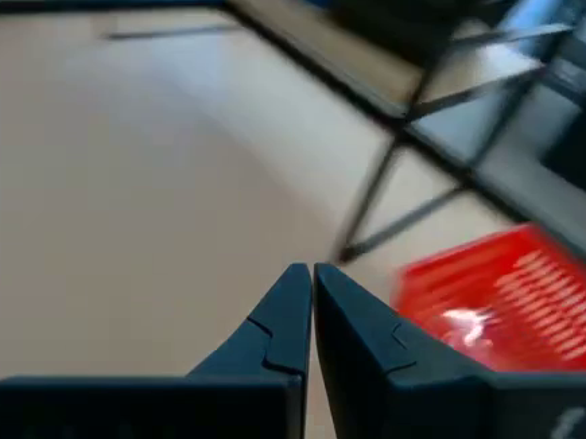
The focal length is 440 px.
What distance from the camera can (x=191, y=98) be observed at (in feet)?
1.557

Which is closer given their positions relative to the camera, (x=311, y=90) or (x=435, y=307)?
(x=435, y=307)

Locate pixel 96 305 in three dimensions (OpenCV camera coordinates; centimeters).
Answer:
(-12.1, 5.3, 26.9)

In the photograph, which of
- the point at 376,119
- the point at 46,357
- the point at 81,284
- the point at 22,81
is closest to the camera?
the point at 46,357

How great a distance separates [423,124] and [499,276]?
0.256 meters

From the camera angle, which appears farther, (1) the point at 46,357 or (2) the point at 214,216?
(2) the point at 214,216

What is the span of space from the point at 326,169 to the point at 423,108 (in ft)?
0.616

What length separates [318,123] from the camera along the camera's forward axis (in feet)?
1.654

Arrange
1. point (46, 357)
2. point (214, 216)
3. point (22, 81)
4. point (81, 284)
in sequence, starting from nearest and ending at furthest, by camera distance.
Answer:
point (46, 357) → point (81, 284) → point (214, 216) → point (22, 81)

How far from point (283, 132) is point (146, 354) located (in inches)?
11.25

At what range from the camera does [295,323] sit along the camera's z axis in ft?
0.244

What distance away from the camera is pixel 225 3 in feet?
2.263

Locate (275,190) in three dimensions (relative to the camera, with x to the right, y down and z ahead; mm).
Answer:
(-16, -26, 396)

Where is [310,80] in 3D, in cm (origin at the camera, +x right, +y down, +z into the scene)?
(2.3, -18.4, 58.6)

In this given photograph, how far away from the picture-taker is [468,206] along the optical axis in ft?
1.498

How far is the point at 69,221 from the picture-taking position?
0.310m

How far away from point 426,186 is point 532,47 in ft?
0.510

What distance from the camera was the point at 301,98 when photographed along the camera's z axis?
53.9 centimetres

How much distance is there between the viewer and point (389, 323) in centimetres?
7.6

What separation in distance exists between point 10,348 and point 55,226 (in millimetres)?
95

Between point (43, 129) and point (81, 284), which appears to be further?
point (43, 129)

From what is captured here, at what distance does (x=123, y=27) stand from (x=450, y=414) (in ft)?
2.039

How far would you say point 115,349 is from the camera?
251 millimetres
